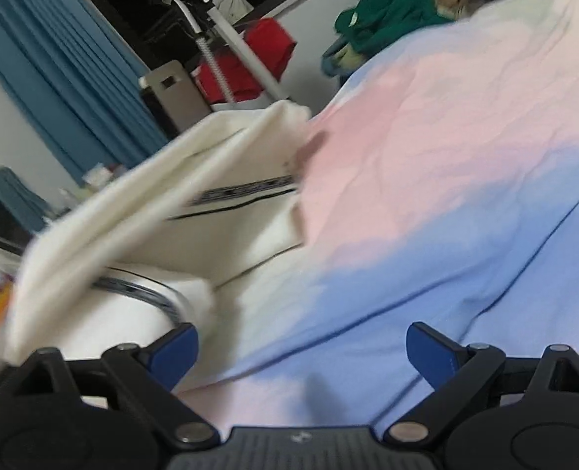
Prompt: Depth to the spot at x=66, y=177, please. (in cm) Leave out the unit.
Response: 189.8

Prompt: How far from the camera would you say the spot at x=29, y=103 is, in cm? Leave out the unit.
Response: 161.9

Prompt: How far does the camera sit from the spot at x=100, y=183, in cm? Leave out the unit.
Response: 179.8

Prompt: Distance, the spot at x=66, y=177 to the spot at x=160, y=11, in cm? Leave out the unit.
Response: 110.0

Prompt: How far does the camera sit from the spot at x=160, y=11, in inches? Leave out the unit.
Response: 62.6

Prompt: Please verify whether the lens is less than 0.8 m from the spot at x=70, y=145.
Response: No

